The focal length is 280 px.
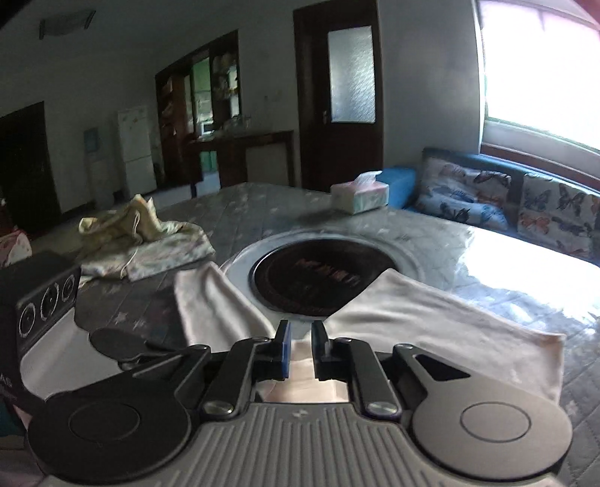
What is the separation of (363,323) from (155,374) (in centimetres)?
26.8

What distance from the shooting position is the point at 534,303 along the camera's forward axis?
30.9 cm

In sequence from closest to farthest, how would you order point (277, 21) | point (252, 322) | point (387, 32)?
point (252, 322)
point (387, 32)
point (277, 21)

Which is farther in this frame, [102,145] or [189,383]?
[102,145]

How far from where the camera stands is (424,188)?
1668mm

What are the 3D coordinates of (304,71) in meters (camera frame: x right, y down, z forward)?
(0.040, -1.790, 2.219)

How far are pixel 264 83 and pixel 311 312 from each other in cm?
287.6

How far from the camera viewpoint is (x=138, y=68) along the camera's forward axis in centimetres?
316.4

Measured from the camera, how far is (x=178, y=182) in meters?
4.168

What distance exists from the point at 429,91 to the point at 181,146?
3.750m

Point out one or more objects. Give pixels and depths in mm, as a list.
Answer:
- crumpled yellow-white garment (138, 239): 527 mm
- round black cooktop (318, 277): 420 mm

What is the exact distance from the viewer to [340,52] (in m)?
2.148

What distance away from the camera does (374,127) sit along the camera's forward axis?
2053 mm

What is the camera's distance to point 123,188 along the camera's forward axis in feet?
11.939

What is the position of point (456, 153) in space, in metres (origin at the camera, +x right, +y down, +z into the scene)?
(1.113, -0.757, 1.651)

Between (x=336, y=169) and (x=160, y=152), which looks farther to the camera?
(x=160, y=152)

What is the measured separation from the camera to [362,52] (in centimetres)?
203.2

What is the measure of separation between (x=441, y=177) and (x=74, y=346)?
1.953 meters
